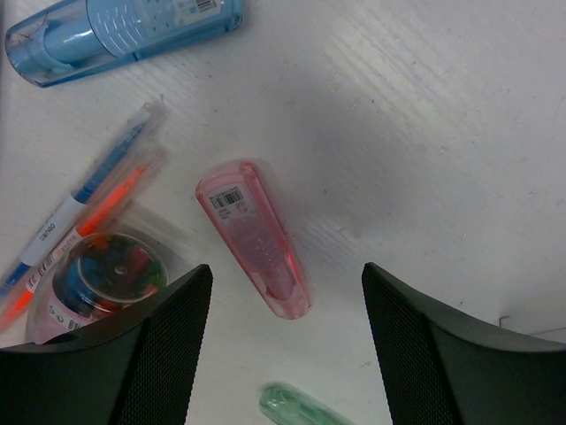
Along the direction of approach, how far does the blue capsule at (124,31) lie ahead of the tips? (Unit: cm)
3.7 centimeters
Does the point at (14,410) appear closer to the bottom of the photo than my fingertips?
Yes
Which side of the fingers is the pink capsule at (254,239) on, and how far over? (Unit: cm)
Left by 1.4 centimeters
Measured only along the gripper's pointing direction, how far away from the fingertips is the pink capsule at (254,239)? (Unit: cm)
0.7 centimeters
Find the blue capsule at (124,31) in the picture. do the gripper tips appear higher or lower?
Lower
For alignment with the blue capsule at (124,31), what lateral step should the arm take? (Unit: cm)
Left by 5.3 centimeters
